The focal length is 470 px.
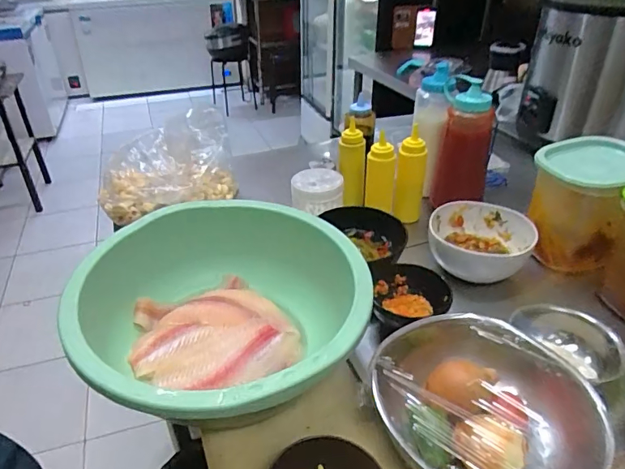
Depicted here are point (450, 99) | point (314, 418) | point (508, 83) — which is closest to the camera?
point (314, 418)

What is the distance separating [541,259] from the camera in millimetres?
749

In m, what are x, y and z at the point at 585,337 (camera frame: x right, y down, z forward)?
(0.344, 0.130, 0.620)

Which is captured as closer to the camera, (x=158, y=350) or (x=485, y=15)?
(x=158, y=350)

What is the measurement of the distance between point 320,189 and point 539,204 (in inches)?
13.46

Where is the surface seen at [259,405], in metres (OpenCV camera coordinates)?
(-0.047, 0.151, 0.413)

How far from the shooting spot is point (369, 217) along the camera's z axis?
76.7 cm

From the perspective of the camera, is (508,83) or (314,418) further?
(508,83)

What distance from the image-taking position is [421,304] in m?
0.668

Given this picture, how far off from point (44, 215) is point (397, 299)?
2.345 meters

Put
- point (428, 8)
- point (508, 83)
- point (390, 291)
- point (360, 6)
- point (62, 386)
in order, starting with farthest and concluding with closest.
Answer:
point (360, 6) → point (428, 8) → point (62, 386) → point (508, 83) → point (390, 291)

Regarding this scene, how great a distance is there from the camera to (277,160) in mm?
1085

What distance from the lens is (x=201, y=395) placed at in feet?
1.331

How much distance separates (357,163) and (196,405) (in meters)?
0.581

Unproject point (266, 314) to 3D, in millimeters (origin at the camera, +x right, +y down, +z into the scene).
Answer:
(-62, 107, 625)

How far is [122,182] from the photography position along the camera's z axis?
839mm

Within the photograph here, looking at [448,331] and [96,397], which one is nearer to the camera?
[448,331]

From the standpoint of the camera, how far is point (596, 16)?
925 mm

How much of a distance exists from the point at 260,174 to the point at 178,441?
23.60 inches

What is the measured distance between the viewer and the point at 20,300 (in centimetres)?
197.4

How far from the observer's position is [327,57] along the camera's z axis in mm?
2784

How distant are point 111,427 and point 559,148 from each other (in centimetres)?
143.2

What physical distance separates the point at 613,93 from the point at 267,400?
95.7cm
